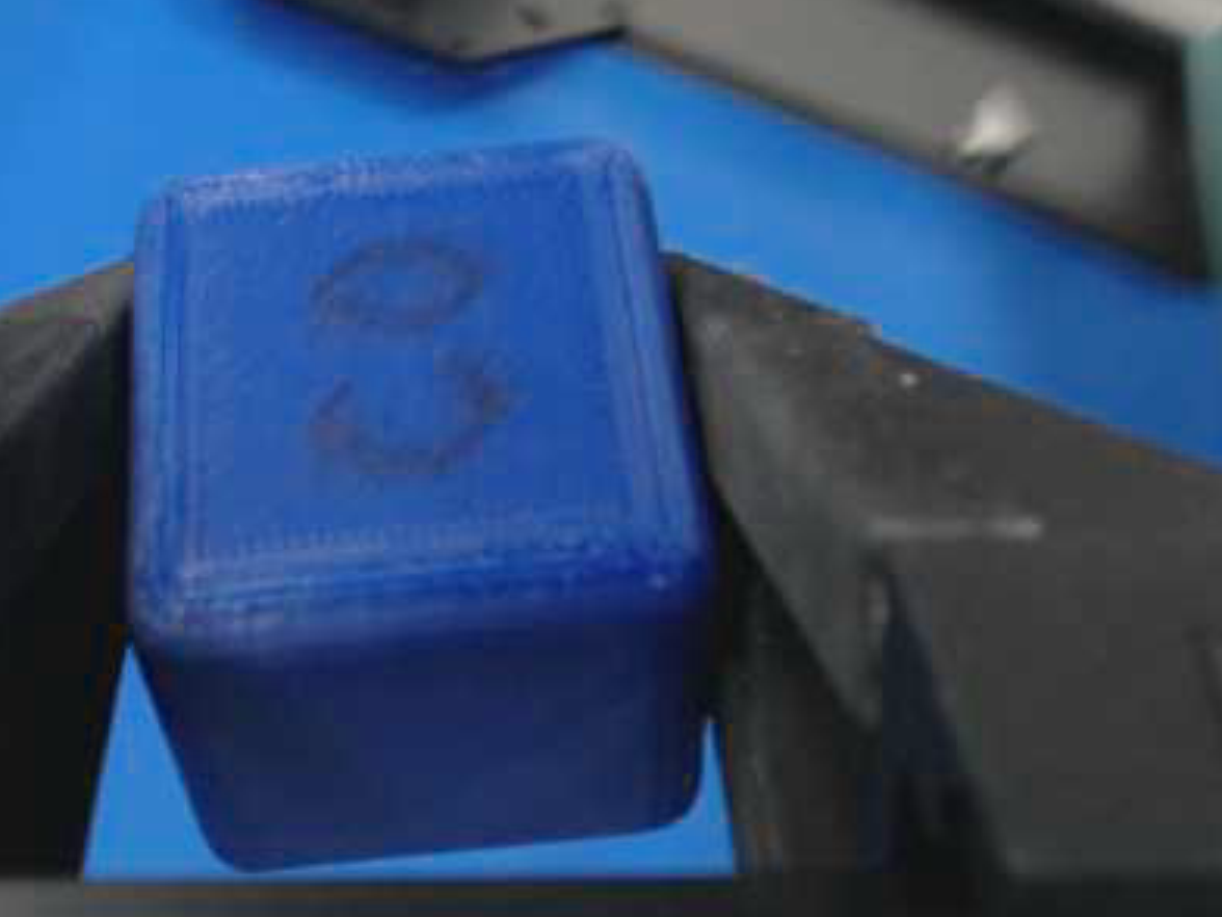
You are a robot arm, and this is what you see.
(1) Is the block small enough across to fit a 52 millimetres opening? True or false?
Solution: True.
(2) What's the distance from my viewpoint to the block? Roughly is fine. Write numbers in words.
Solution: One hundred twenty millimetres.
